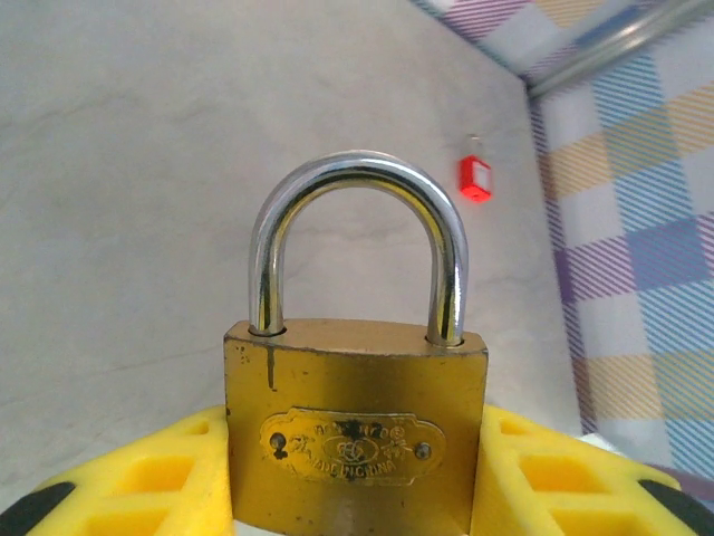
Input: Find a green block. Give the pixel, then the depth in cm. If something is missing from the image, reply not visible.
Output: not visible
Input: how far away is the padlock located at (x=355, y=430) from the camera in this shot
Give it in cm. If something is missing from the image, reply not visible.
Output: 7.2 centimeters
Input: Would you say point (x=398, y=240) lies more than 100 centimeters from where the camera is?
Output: No
